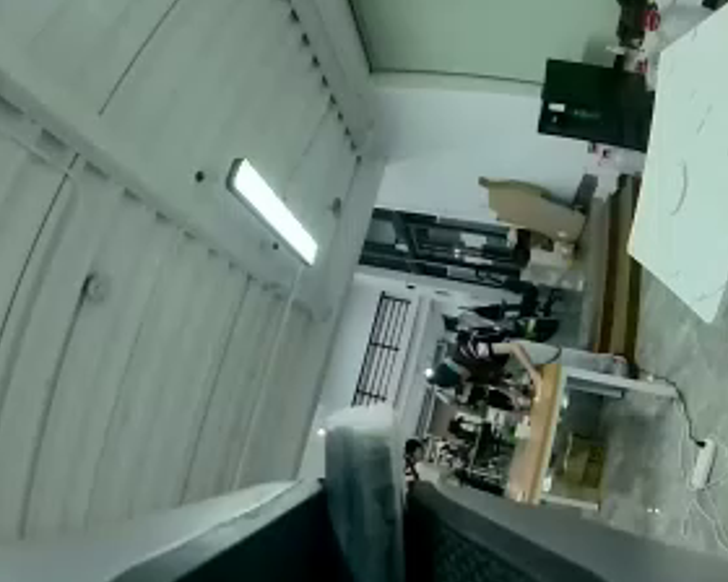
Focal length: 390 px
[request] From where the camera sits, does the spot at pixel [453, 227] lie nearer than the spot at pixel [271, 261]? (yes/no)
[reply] no
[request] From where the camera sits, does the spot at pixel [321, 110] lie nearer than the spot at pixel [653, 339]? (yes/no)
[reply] no
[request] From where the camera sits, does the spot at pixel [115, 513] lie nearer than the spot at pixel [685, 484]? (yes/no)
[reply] no
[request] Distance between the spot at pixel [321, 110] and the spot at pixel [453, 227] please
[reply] 3.56 m
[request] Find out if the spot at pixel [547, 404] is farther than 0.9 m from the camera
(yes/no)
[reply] yes
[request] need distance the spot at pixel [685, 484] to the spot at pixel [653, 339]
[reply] 1.24 m
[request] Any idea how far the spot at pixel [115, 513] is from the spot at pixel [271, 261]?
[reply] 2.14 m
